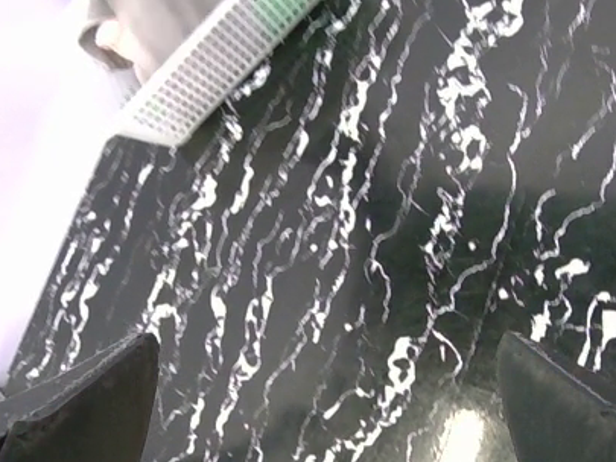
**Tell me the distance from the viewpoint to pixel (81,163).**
roughly 85.9 cm

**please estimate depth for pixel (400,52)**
roughly 59.2 cm

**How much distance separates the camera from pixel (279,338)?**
roughly 55.0 cm

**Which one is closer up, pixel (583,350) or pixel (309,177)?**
pixel (583,350)

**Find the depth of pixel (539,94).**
roughly 49.0 cm

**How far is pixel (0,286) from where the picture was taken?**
roughly 81.0 cm

